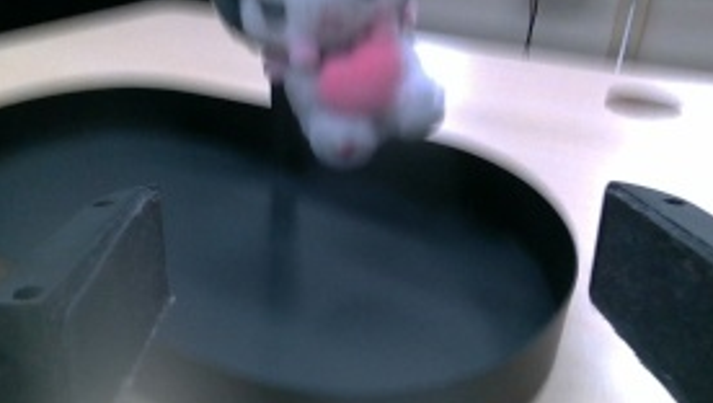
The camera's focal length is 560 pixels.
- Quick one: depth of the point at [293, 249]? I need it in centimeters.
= 23.0
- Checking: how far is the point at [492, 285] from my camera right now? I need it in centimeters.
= 21.2
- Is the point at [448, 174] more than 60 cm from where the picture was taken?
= No
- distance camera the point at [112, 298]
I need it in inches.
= 3.1
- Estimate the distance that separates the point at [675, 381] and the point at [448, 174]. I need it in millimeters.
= 181
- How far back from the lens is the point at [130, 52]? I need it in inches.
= 20.3
